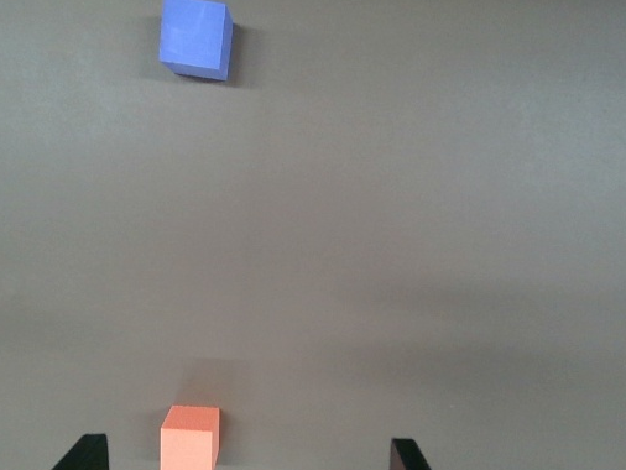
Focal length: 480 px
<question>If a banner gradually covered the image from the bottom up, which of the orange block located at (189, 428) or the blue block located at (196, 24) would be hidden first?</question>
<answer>the orange block</answer>
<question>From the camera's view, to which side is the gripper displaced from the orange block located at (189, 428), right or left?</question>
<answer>right</answer>
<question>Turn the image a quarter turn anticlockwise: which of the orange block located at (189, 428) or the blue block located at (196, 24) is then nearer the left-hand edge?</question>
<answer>the blue block</answer>
